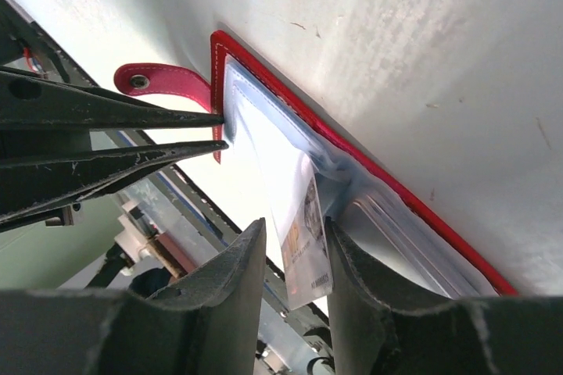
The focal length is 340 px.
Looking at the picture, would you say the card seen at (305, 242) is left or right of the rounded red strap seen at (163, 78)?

right

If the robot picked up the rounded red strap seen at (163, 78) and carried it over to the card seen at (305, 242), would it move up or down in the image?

down

